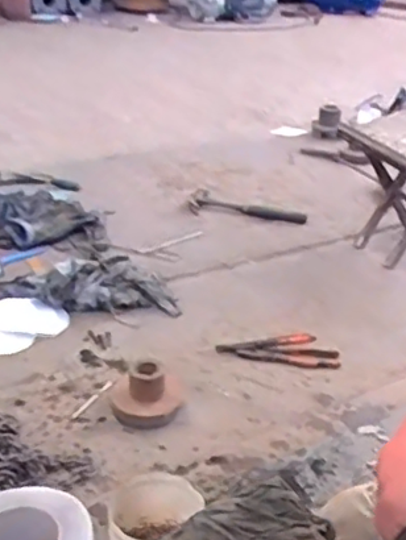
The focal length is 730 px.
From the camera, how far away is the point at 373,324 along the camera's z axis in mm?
1533

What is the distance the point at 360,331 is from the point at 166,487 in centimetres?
69.0

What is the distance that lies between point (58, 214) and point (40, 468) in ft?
3.388

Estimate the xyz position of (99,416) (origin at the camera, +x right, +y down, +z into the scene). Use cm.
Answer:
(-17.7, 25.7, 127.7)

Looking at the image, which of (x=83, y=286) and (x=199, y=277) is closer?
(x=83, y=286)

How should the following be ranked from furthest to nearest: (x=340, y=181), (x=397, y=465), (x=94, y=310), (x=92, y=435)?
(x=340, y=181) → (x=94, y=310) → (x=92, y=435) → (x=397, y=465)

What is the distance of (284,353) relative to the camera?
1.452m

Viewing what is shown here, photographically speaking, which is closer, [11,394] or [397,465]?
[397,465]

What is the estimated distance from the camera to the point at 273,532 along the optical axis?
765 millimetres

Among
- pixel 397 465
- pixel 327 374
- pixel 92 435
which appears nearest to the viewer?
pixel 397 465

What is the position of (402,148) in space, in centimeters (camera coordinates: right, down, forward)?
(47.7, -28.8, 174.2)

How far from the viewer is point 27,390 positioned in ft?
4.411

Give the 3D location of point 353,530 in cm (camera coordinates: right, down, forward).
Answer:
(19.9, 34.3, 92.1)

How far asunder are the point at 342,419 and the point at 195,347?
1.113ft

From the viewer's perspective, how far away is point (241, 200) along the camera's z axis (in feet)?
7.496

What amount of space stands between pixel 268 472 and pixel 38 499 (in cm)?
49.5

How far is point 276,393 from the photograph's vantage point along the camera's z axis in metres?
1.351

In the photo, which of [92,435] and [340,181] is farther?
[340,181]

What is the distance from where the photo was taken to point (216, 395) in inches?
52.67

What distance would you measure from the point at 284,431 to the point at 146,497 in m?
0.353

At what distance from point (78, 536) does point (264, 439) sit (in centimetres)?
57.8

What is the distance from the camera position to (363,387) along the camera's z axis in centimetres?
136.4

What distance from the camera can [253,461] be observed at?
1161 millimetres
